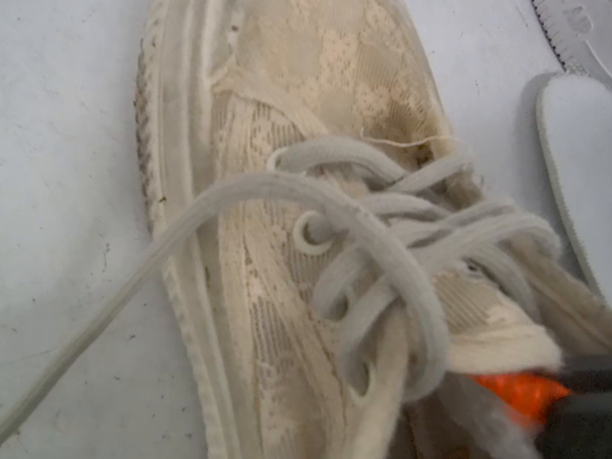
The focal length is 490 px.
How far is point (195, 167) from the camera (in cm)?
11.6
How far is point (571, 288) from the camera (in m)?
0.11
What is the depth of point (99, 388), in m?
0.13
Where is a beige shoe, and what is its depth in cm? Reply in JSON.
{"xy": [284, 82], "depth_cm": 13.8}
